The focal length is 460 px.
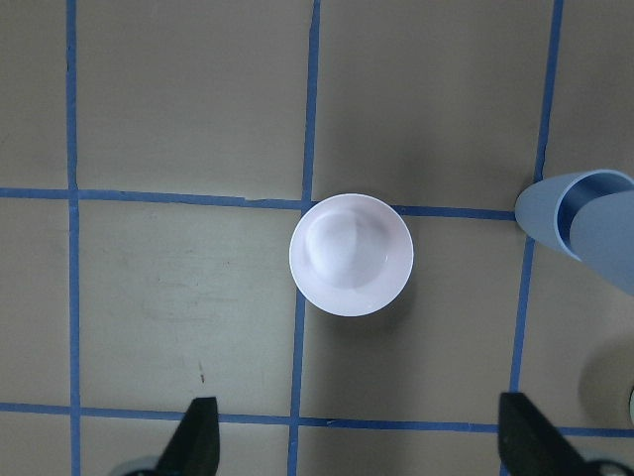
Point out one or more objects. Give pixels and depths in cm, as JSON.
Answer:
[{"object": "standing cup", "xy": [543, 213], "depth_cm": 40.7}]

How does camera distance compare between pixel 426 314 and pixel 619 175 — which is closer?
pixel 619 175

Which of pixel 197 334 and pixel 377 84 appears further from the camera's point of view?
pixel 197 334

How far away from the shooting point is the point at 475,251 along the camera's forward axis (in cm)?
48.8

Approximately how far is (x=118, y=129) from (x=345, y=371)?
0.349 m

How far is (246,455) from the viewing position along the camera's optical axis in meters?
0.514

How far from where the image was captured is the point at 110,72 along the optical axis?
1.509ft

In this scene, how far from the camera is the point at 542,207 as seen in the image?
16.10 inches

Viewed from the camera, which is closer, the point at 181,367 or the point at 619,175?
the point at 619,175

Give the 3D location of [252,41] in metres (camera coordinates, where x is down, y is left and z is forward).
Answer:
(-0.196, 0.069, 0.458)

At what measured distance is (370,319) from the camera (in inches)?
19.52

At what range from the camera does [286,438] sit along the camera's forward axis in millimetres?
512

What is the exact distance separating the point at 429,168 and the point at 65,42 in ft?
1.273

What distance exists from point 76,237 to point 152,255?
0.264ft

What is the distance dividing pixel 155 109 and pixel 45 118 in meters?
0.113

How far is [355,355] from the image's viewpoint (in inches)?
19.72

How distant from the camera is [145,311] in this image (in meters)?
0.492

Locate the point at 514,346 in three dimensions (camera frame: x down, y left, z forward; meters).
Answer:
(0.120, -0.212, 0.502)
